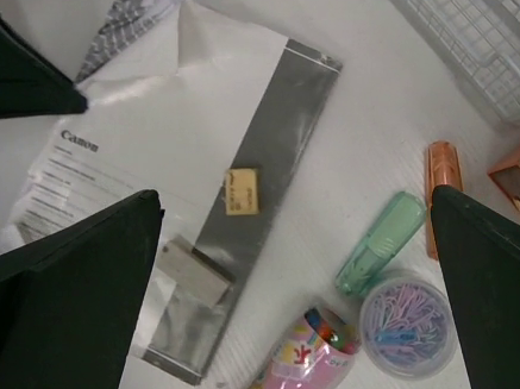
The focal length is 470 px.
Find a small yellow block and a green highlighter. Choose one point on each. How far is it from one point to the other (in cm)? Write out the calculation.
Small yellow block: at (242, 199), depth ≈ 34.6 cm
Green highlighter: at (402, 214), depth ≈ 33.3 cm
Offset across the image ≈ 11.6 cm
Depth offset = 34.6 − 33.3 = 1.3 cm
Straight-line distance = √(offset across the image² + depth offset²) = √(11.6² + 1.3²) = 11.7 cm
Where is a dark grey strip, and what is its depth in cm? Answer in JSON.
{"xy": [192, 330], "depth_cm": 34.4}
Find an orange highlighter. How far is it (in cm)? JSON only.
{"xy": [443, 163], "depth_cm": 33.4}
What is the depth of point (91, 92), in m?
0.38
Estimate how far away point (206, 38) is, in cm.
38.3
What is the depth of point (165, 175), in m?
0.37
